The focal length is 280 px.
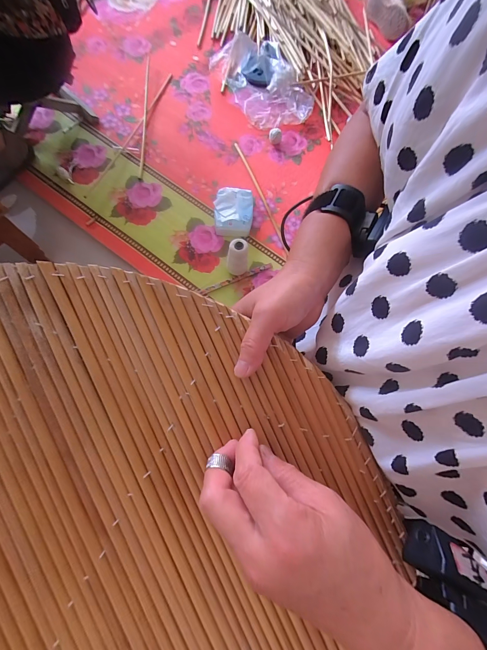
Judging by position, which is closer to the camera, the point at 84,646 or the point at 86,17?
the point at 84,646

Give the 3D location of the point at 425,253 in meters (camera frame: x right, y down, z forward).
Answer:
(0.114, -0.045, 0.173)

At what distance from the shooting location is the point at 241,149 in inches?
35.82

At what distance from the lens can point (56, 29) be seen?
2.091 feet

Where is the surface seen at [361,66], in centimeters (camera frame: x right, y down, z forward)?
(42.0, -91.7, 98.0)

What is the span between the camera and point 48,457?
0.189 m

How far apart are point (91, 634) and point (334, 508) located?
181mm

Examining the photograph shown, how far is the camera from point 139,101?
0.936 metres

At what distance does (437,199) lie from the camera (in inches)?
6.77

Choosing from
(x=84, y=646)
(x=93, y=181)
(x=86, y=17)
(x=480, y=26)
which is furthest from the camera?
(x=86, y=17)

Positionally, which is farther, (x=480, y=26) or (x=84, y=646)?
(x=84, y=646)

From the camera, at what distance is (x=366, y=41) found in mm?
1022

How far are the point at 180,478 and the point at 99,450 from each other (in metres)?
0.062

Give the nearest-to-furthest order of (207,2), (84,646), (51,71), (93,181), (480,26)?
1. (480,26)
2. (84,646)
3. (51,71)
4. (93,181)
5. (207,2)

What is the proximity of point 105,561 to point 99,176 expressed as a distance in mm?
961

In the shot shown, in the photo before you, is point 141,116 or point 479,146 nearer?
point 479,146

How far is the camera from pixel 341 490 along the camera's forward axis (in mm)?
234

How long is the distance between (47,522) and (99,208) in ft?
2.735

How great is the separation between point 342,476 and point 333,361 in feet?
0.324

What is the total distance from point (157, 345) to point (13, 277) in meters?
0.112

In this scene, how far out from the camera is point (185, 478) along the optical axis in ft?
0.682

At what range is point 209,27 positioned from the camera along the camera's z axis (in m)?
1.037

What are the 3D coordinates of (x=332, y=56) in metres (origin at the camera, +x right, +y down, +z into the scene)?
(0.312, -0.940, 0.964)
